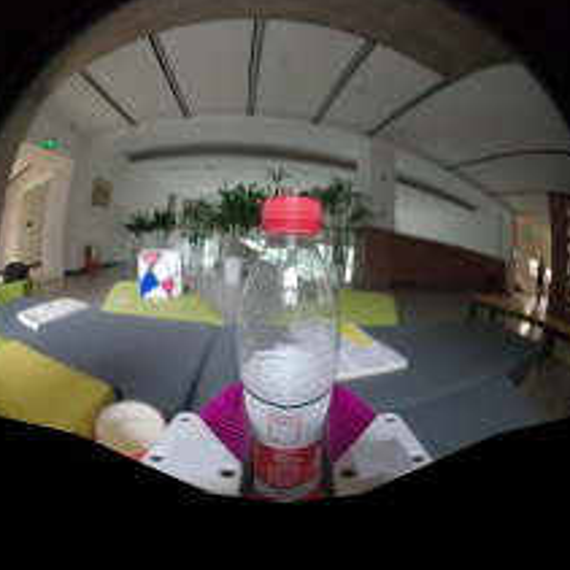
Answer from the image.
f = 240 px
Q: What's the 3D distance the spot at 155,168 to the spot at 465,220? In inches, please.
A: 441.6 in.
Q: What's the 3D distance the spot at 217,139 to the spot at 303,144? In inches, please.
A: 77.1 in.
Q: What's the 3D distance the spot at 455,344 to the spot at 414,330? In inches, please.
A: 7.1 in.
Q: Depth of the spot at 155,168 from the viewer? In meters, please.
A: 5.821 m.
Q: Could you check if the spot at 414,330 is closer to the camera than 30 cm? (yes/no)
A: No.
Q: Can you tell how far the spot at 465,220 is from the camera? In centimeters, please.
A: 695.0 cm.
